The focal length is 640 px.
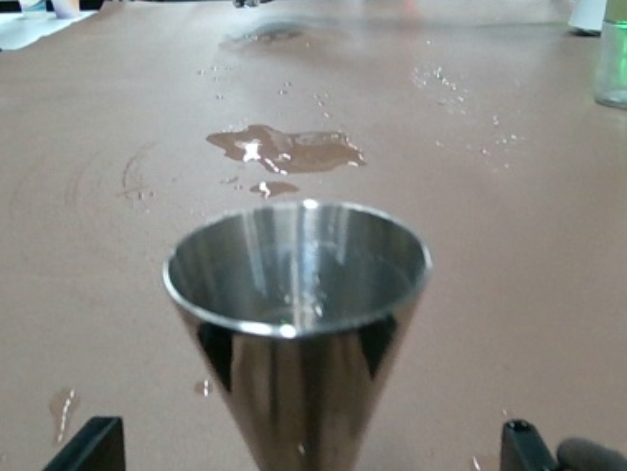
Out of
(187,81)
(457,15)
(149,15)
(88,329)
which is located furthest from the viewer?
(149,15)

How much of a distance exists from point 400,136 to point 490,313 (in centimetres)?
29.2

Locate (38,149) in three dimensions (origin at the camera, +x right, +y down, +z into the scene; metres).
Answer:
(-0.237, -0.075, 0.565)

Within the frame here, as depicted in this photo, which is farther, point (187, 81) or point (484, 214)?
point (187, 81)

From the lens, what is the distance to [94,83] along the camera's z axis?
80.8 cm

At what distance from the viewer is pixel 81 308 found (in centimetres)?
32.8

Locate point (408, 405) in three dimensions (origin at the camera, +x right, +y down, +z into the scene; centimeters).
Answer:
(3.8, 6.7, 25.3)

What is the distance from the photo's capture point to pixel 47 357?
0.958 feet

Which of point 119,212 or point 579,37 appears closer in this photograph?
point 119,212

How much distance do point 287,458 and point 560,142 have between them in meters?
0.481

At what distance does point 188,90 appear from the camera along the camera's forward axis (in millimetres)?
757

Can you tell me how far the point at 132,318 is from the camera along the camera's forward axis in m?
0.318

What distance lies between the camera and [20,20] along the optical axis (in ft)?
4.904

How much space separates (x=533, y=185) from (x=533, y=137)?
0.388 ft

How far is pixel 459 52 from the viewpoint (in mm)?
942

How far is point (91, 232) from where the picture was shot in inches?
16.11

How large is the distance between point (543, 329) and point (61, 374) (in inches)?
8.45

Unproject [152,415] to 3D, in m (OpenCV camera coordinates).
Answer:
(-0.062, 0.070, 0.255)

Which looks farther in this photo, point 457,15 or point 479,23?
point 457,15

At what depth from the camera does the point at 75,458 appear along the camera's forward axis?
13.3 cm

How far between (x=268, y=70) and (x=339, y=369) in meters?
0.782

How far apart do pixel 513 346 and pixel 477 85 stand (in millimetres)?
527

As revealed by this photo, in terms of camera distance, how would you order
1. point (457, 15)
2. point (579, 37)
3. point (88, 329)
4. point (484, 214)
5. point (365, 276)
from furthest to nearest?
point (457, 15) > point (579, 37) > point (484, 214) > point (88, 329) > point (365, 276)
